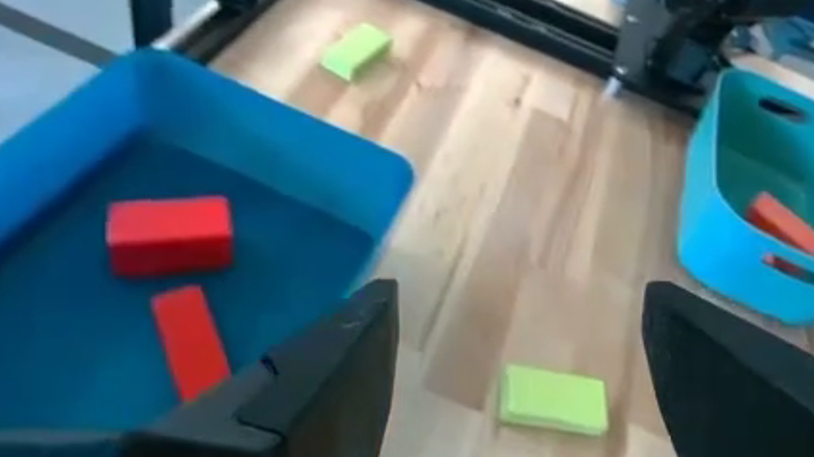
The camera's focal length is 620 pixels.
**If a robot asked for the item further right, in the camera's view, chose wrongly, which did it take, the yellow-green block located at (555, 400) or the red cube located at (169, 234)?
A) the red cube
B) the yellow-green block**
A

**To widen the gap between the red cube located at (169, 234) and the yellow-green block located at (555, 400) by nudging only the yellow-green block located at (555, 400), which side of the yellow-green block located at (555, 400) do you touch, left or right, in the camera's view?
A) right
B) left**
B

**If each object's y is its pixel distance from the top edge of the image, which is nearer zero, the red cube located at (169, 234) or the red oblong block located at (197, 362)?
A) the red oblong block
B) the red cube**
B

